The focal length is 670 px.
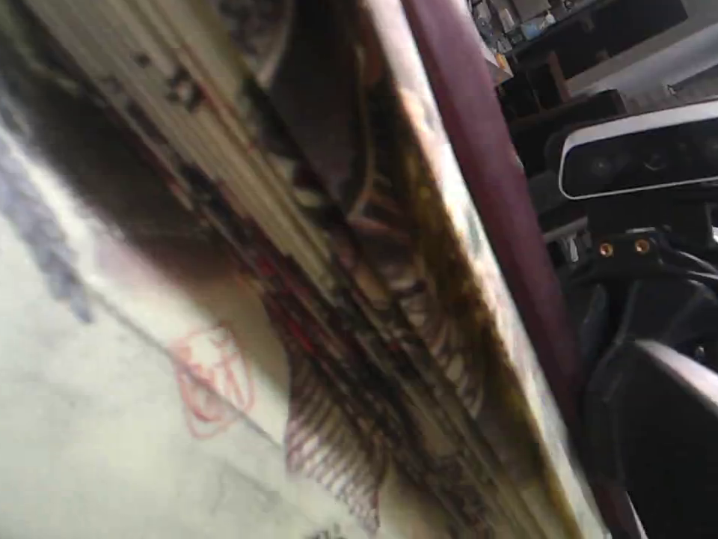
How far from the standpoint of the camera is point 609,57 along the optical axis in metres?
4.63

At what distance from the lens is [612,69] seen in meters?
4.60

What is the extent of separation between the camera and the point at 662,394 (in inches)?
3.98

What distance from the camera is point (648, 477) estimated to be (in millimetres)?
107

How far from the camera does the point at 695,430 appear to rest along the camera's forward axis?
9.3 cm

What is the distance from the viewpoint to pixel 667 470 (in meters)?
0.10
